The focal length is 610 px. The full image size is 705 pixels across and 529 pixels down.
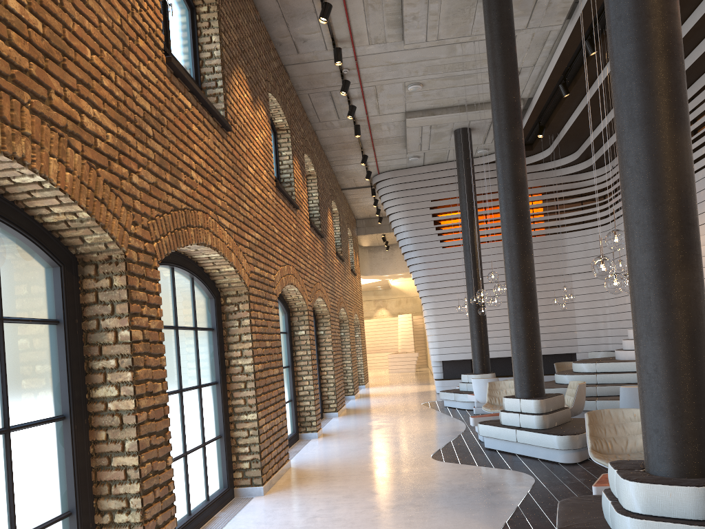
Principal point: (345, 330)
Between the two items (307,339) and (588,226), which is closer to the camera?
(307,339)

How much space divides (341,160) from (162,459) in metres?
12.3

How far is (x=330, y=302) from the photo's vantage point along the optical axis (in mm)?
13340

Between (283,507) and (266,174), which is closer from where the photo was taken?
(283,507)

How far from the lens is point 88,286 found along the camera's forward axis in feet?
12.4

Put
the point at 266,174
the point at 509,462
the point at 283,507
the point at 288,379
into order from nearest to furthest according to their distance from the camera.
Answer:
the point at 283,507 < the point at 509,462 < the point at 266,174 < the point at 288,379

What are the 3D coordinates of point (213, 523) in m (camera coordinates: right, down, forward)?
(-1.23, 1.80, 5.65)

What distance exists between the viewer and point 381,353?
34.9 metres

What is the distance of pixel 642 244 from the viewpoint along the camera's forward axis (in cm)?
334

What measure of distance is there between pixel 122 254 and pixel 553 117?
1136 centimetres

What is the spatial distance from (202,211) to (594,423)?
160 inches

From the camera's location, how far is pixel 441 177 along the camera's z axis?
633 inches

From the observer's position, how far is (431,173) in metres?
16.1

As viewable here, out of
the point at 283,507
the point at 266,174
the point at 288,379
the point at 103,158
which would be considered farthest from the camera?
the point at 288,379

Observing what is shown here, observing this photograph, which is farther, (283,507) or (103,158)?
(283,507)

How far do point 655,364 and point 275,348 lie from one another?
506cm

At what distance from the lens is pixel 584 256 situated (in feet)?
49.3

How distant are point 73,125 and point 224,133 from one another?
303cm

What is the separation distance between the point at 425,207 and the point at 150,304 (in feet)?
42.8

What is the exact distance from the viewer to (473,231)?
13007 millimetres

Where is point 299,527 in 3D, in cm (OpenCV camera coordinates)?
(-40, 172, 527)

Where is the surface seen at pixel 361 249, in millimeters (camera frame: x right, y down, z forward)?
(777, -3857, 28842)

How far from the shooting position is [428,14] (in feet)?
27.5
